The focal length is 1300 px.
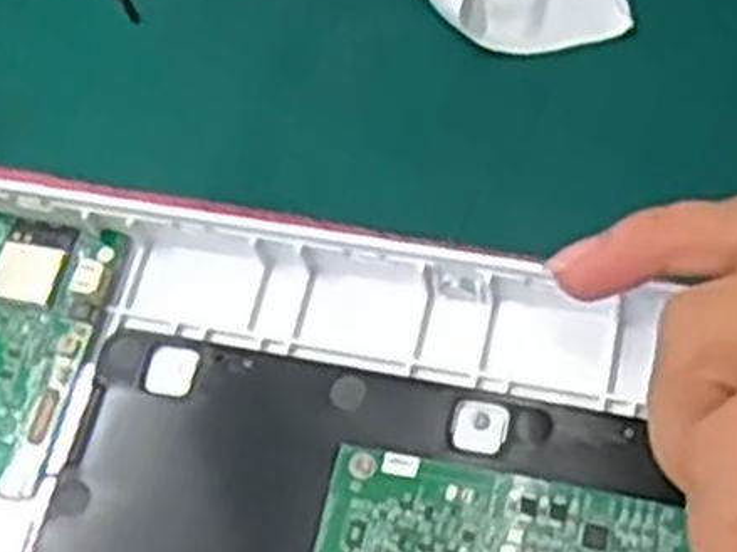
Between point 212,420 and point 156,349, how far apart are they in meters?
0.02

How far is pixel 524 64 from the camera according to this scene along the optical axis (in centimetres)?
32.9

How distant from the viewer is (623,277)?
0.25m

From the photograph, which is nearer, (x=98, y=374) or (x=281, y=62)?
(x=98, y=374)

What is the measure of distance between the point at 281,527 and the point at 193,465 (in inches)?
0.93

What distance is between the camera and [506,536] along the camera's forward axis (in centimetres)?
26.2

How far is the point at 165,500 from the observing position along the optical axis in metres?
0.28

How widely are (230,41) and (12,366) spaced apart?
10.6cm

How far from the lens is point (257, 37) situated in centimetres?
34.8

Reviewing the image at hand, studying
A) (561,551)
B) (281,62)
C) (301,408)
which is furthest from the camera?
(281,62)

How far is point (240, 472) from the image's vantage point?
281mm

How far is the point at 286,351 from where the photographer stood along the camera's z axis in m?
0.29

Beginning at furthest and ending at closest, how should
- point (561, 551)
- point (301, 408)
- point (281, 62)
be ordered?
point (281, 62) → point (301, 408) → point (561, 551)

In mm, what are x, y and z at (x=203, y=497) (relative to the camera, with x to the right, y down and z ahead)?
(-35, 47, 279)

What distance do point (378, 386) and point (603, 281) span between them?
58 millimetres

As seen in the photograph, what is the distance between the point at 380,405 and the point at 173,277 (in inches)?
2.36

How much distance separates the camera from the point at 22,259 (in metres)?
0.31

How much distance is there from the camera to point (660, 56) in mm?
326

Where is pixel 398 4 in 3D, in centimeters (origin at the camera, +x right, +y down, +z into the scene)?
(0.8, -7.2, 33.9)

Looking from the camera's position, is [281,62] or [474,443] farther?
[281,62]

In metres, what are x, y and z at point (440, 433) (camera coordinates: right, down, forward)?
(0.015, 0.034, 0.280)

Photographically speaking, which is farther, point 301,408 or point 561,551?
point 301,408

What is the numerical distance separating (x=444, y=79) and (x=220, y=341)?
0.09 m
